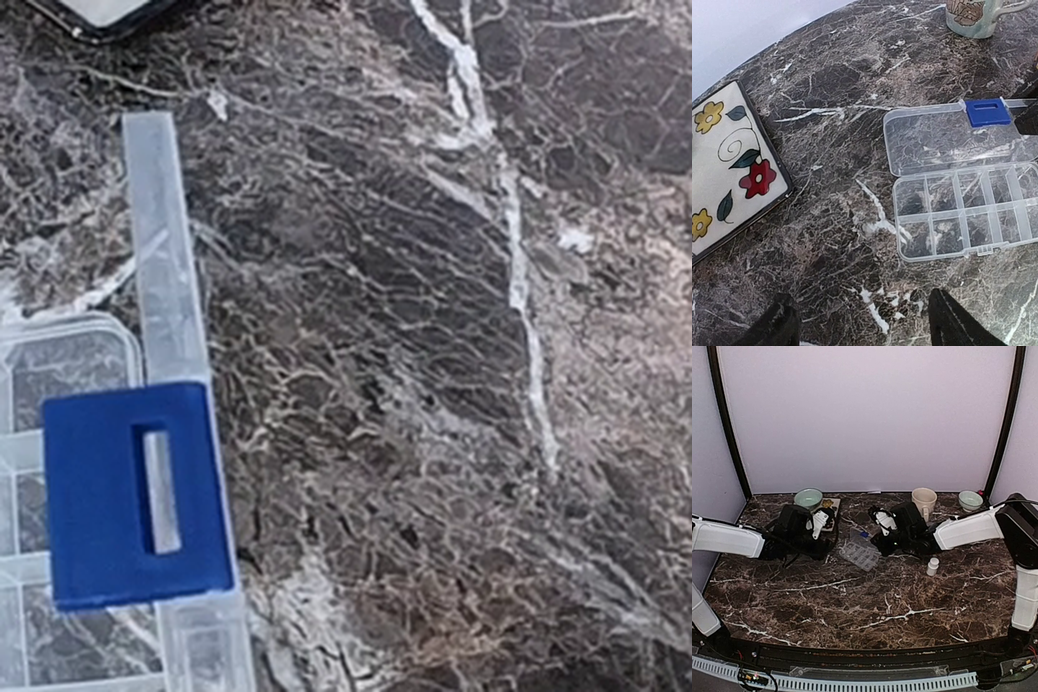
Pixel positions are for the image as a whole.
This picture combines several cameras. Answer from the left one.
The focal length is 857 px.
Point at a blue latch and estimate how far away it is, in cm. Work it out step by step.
Position in the image: (143, 493)
Endpoints: (49, 506), (220, 484)
Apparent span = √((220 − 49)² + (506 − 484)²) = 172 px
True span ≈ 1.9 cm
Depth = focal length × true span / apparent span = 857 × 1.9 / 172 = 9.5 cm
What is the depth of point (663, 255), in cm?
19.8
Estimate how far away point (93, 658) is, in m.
0.16
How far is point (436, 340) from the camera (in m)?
0.19
